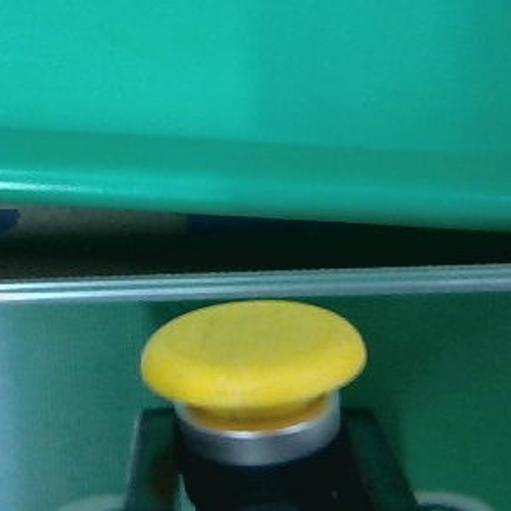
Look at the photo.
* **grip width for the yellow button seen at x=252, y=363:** 0.041 metres
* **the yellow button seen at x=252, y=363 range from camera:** 0.142 metres
